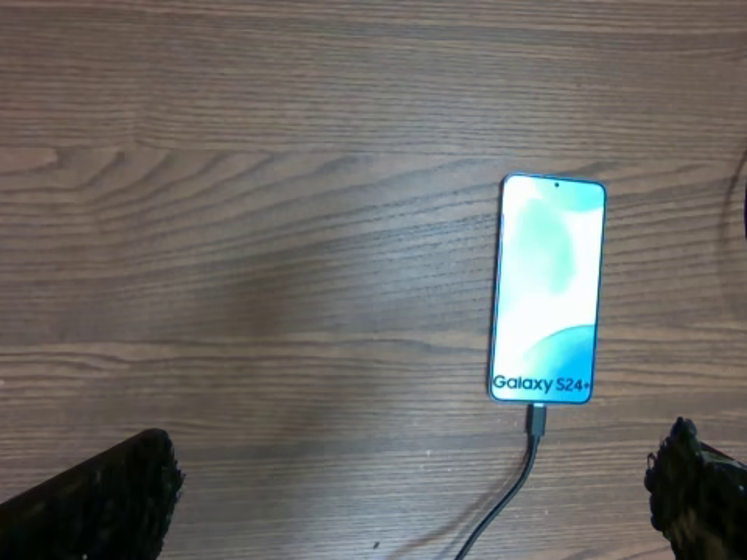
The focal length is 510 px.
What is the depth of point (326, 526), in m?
0.339
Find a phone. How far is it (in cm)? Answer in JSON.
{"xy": [545, 305], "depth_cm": 35.2}
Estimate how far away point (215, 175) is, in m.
0.328
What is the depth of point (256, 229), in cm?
33.2
